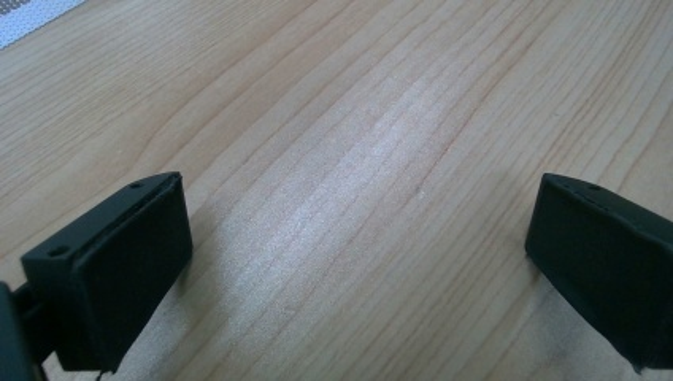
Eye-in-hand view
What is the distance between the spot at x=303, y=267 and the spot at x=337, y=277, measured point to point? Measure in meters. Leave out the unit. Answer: 0.010
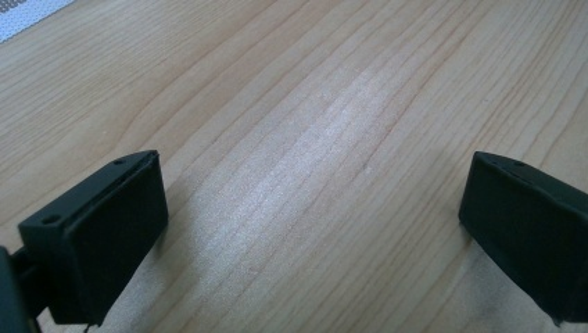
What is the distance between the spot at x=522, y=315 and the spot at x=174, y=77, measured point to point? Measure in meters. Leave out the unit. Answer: 0.144
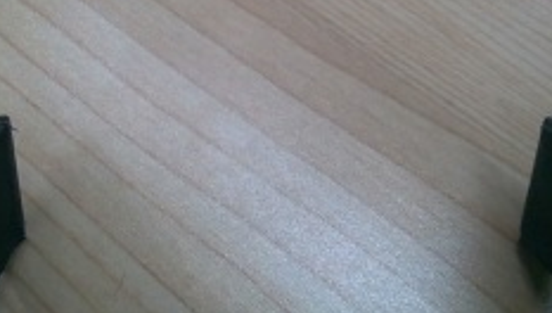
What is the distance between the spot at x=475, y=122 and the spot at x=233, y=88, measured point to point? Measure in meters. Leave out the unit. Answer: 0.052
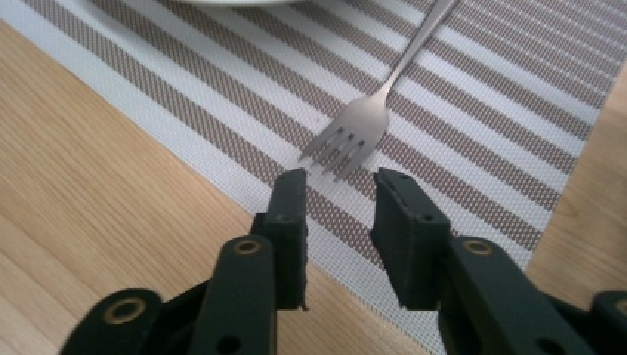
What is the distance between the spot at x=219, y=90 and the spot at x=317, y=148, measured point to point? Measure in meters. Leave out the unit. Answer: 0.058
